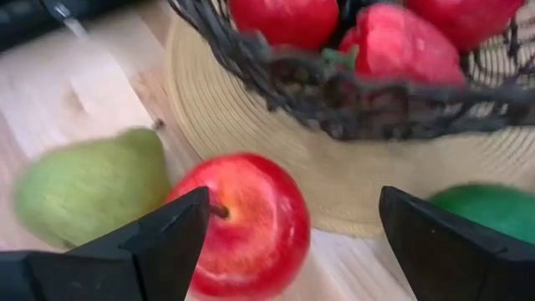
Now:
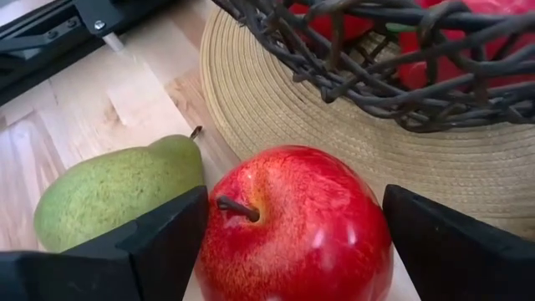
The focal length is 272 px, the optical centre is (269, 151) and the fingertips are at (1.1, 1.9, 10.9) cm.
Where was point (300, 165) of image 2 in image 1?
[257, 172]
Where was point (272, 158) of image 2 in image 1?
[234, 165]
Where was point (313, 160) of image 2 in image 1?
[265, 168]
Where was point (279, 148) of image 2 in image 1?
[238, 155]
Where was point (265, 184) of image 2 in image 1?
[231, 187]
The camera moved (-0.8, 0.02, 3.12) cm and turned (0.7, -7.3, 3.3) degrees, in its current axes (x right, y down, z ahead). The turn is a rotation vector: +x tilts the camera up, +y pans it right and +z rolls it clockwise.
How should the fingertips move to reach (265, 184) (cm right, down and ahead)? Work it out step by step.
Same point in image 1: (231, 187)
Lens distortion: small
Corrected for the turn = (231, 187) rotated by (-0.7, 7.3, -3.3) degrees = (268, 191)
Parallax in y = 191 - 184 = 7 px, too small to triangulate
Depth ≈ 10.0 cm
Right of the camera = (x - centre x) × depth / focal length = (265 - 269) × 10.0 / 272 = -0.1 cm
Down from the camera = (y - centre y) × depth / focal length = (184 - 151) × 10.0 / 272 = 1.2 cm
Offset = (right, down, depth) - fingertips = (-0.1, 1.2, 10.0) - (1.1, 1.9, 10.9) = (-1.2, -0.7, -0.9) cm
Between the fingers? yes
